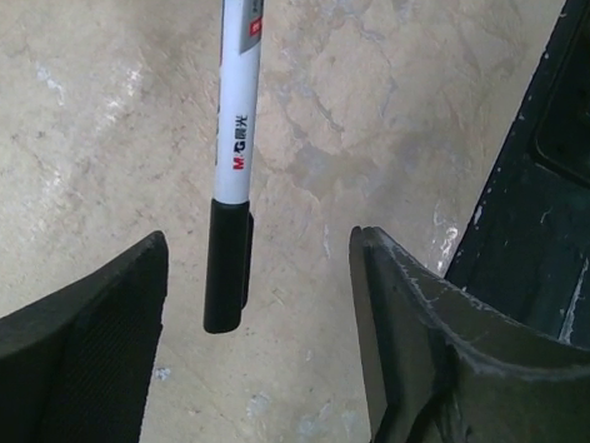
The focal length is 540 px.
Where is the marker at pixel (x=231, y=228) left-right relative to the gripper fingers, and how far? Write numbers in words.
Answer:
left by ten millimetres
